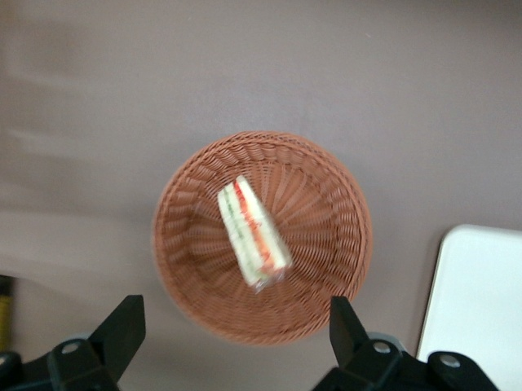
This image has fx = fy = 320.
Input: How far are the gripper fingertips from the basket at [196, 268]?
(A) 32.2 centimeters
(B) 129.6 centimeters
(C) 64.6 centimeters
(D) 16.1 centimeters
Output: A
Input: From the tips of the fingers, how far is it to the sandwich at [253, 231]?
(A) 21.1 centimeters
(B) 33.5 centimeters
Output: A
